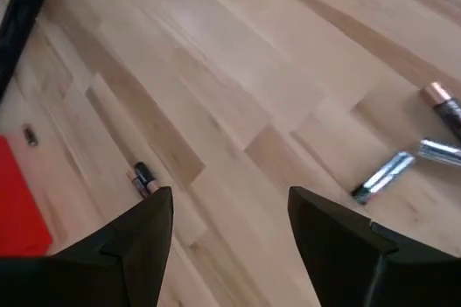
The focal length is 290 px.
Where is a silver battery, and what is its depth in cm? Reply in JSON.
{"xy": [401, 161], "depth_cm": 20.2}
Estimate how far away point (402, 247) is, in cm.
6.1
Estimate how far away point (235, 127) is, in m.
0.288
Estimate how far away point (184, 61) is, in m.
0.326
